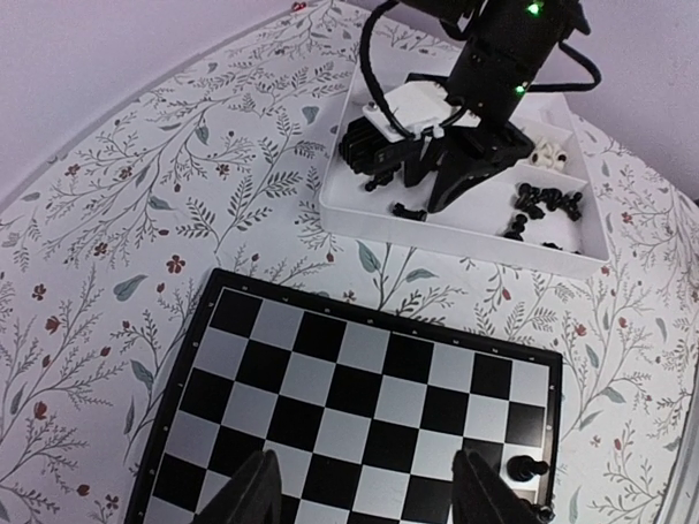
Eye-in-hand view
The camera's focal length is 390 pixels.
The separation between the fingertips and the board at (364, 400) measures 16.1 cm.
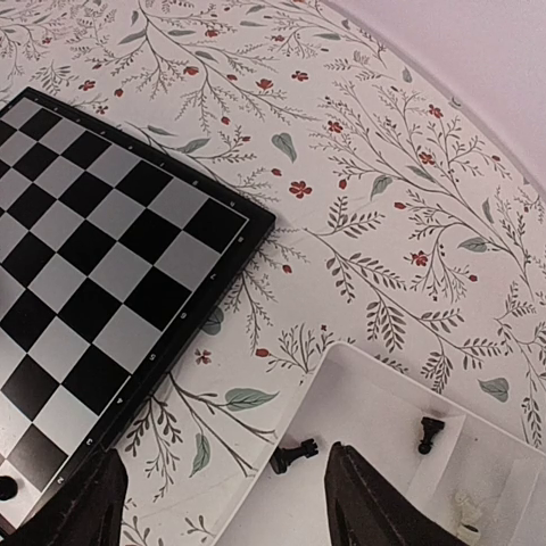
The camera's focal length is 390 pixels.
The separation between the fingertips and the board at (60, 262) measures 19.8 cm.
